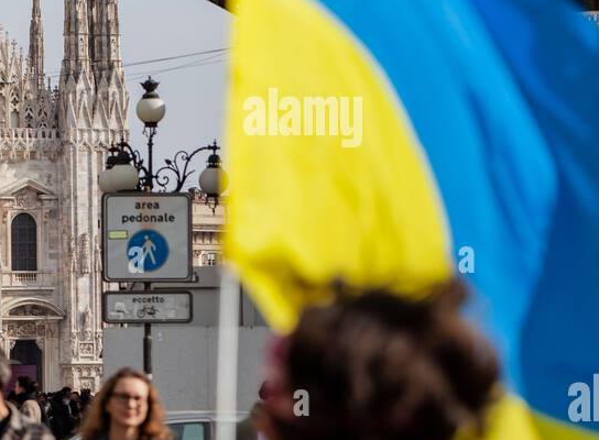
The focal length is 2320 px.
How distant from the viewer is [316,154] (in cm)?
564

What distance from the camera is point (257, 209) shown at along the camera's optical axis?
543cm

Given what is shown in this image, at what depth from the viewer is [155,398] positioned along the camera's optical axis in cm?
826

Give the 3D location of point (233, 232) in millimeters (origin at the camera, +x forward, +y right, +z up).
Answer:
(5393, -153, -29)

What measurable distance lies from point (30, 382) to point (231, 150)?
54.8 feet

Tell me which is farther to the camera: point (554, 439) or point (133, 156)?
point (133, 156)

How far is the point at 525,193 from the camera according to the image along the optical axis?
235 inches

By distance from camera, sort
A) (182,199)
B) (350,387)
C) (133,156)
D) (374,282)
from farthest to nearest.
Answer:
(133,156) → (182,199) → (374,282) → (350,387)

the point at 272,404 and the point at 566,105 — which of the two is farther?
the point at 566,105

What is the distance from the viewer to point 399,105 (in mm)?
5971

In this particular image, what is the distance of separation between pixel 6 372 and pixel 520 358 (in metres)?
2.96

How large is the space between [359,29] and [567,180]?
668 millimetres

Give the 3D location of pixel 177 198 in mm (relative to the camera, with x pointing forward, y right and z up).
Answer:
(15799, -830, 147)

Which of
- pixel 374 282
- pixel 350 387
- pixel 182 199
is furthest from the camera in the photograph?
pixel 182 199

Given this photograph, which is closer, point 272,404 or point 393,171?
point 272,404

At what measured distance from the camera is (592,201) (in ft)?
19.7

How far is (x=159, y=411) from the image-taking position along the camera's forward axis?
8.29m

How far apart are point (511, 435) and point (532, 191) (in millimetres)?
633

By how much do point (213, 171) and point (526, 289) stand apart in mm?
15522

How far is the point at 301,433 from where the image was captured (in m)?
4.15

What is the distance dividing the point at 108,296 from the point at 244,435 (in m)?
6.14

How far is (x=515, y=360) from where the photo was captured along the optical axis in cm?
584

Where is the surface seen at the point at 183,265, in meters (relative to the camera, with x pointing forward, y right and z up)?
(15.63, -0.78, -0.31)
